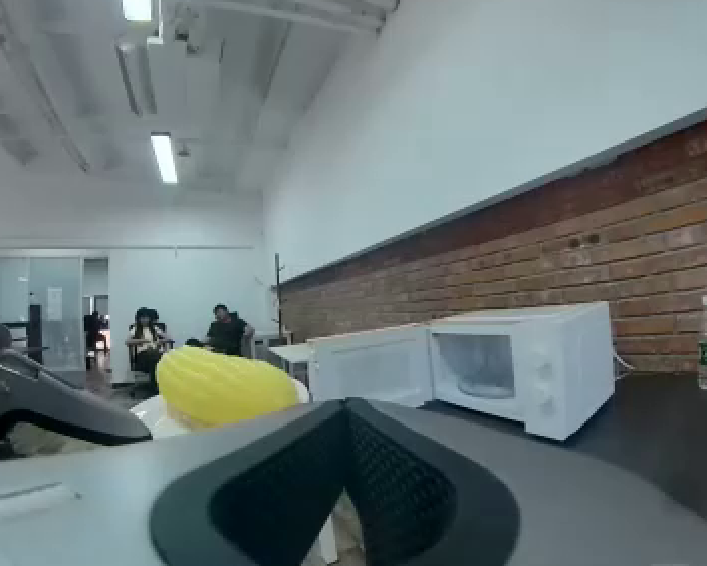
- Estimate the distance from the camera to the spot at pixel (225,127). (in m)
= 3.16
- Tell me the depth offset from the spot at pixel (416,265) to the spot at pixel (354,288). (in m)
= 0.70
- Please report the distance between the lens and the spot at pixel (211,372). (in m)
= 0.21
